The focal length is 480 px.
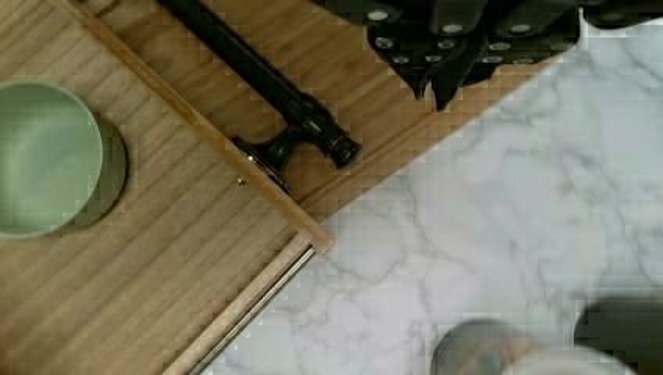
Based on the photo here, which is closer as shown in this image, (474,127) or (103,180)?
(103,180)

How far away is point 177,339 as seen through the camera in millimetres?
376

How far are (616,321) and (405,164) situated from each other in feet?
0.731

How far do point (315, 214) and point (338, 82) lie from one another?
117 millimetres

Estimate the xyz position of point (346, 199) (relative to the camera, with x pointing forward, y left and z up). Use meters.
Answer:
(0.406, -0.006, -0.014)

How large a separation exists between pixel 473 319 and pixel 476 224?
0.265 feet

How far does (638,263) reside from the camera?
418 millimetres

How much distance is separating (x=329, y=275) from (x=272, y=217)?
0.073 m

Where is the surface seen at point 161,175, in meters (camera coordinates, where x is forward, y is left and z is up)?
(0.388, 0.142, 0.006)

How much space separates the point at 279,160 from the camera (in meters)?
0.321

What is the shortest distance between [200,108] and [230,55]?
8.4 cm

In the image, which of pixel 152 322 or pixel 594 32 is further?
pixel 594 32

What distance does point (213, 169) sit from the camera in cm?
39.1

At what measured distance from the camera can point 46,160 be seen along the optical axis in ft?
1.261

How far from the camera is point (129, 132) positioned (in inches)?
15.40

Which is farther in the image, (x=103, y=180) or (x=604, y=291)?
(x=604, y=291)

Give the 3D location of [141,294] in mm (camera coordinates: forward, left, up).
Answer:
(380, 155, -88)

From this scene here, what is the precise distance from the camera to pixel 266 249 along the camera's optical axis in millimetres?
383

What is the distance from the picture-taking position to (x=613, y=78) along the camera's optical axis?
1.416ft

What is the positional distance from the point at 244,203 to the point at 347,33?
0.567 feet

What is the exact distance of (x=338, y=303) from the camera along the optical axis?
410mm
